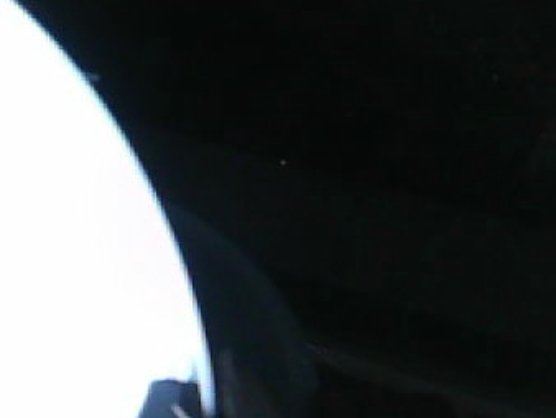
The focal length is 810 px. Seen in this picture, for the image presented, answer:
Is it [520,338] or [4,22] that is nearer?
[4,22]

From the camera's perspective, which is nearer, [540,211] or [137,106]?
[540,211]

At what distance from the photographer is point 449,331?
0.622 feet

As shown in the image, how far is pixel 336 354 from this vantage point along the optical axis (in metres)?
0.192

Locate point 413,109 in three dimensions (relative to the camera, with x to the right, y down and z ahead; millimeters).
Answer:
(33, -24, 204)

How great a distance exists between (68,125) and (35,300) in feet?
0.103

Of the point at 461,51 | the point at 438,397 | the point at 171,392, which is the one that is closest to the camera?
the point at 171,392

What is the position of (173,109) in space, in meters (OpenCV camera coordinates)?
(-0.028, -0.026, 0.212)

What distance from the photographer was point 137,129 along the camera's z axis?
0.698 ft

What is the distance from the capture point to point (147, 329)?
12.6 centimetres

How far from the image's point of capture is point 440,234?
19.6 cm

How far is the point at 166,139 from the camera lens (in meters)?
0.211

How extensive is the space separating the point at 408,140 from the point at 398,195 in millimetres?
14

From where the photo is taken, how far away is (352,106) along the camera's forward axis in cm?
20.7

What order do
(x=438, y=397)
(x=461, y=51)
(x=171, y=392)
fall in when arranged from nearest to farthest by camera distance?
(x=171, y=392)
(x=438, y=397)
(x=461, y=51)

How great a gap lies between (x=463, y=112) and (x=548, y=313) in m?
0.051

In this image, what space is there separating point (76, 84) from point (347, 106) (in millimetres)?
96

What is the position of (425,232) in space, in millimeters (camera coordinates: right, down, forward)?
(34, 6, 196)

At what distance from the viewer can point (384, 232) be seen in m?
0.197

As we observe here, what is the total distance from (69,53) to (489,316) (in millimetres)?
129

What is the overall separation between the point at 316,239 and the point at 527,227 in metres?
0.048

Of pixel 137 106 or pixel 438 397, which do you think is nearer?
pixel 438 397

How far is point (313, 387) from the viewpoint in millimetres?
190
